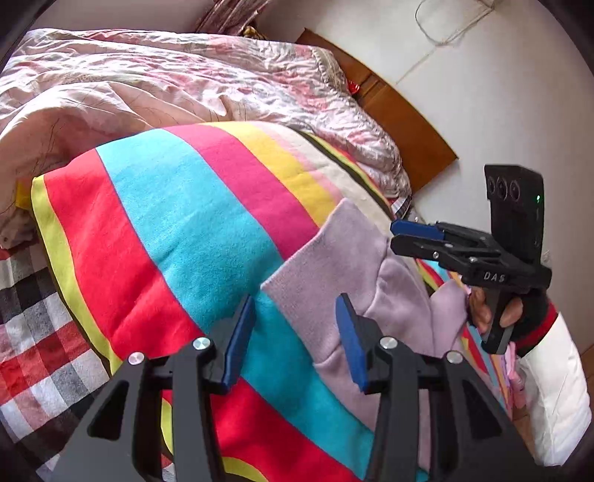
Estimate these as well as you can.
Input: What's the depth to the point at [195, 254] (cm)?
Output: About 11.7 centimetres from the camera.
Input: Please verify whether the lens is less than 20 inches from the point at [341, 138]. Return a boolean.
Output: false
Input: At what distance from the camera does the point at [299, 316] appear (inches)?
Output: It's roughly 5.2 inches from the lens.
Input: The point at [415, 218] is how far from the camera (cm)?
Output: I'd say 130.9 centimetres.
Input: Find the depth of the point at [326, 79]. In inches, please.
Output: The depth is 44.5 inches.
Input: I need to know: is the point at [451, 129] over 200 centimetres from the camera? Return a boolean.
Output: false
